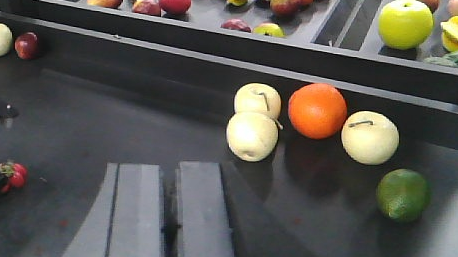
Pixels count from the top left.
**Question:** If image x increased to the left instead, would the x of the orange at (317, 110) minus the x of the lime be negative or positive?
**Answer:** positive

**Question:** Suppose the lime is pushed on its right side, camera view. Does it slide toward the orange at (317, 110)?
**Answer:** yes

